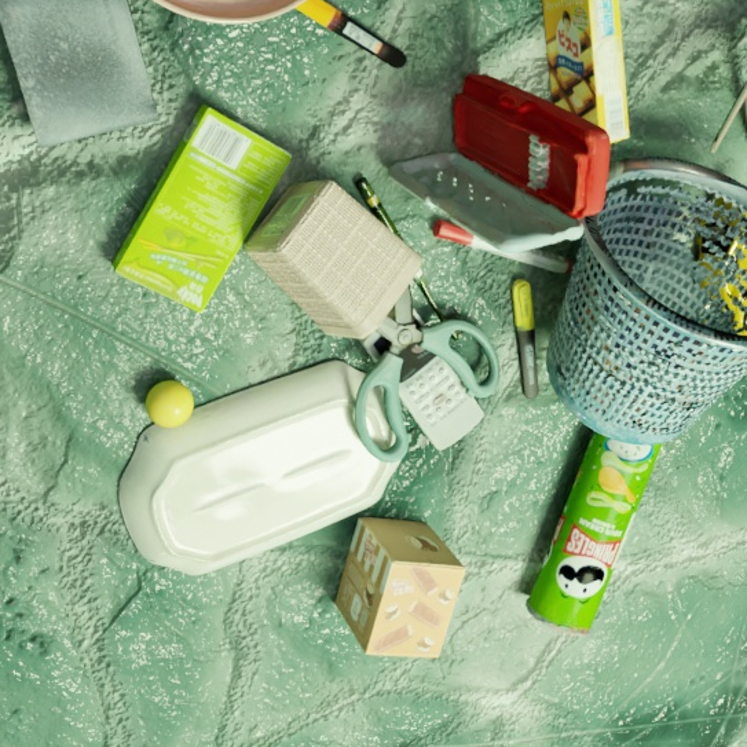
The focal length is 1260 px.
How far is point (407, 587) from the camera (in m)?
1.141
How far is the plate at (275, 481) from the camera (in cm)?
113.3
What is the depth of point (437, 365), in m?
1.138
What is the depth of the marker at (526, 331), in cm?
120.7
